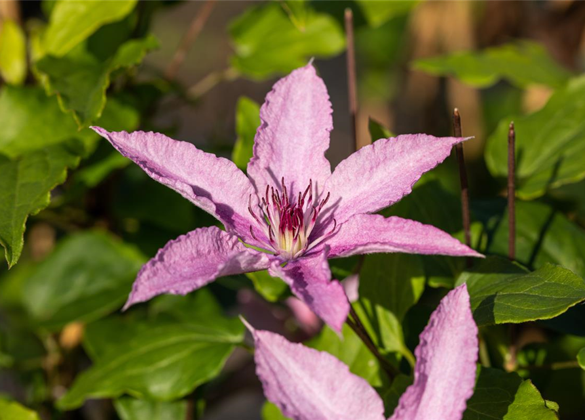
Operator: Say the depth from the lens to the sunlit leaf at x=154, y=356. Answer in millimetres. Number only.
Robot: 386
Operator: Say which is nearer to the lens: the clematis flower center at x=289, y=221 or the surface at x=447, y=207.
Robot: clematis flower center at x=289, y=221
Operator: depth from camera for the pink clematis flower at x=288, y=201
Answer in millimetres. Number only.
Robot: 337
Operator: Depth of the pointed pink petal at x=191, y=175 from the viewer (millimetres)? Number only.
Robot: 320
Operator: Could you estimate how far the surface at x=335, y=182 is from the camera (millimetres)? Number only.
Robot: 329
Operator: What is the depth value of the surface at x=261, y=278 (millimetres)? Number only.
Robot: 370
